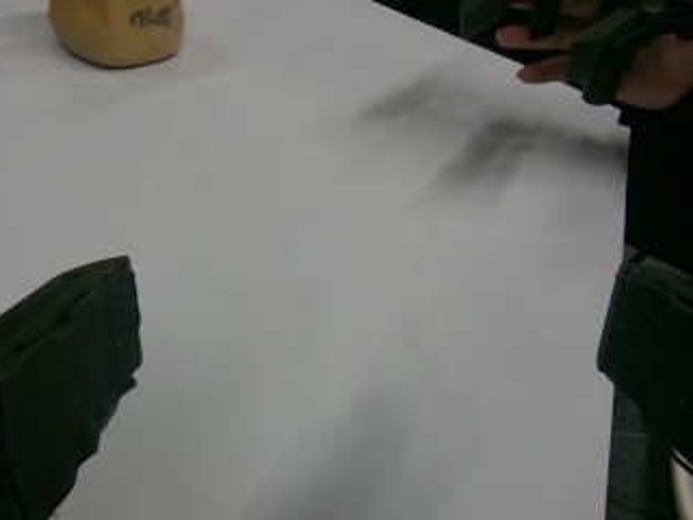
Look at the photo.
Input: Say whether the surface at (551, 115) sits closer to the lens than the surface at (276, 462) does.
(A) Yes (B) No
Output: (B) No
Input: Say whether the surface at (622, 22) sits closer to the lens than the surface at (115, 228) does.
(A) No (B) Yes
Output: (A) No
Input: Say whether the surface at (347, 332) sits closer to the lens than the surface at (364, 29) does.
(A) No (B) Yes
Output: (B) Yes
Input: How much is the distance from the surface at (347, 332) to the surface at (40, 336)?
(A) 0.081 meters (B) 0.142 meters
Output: (B) 0.142 meters
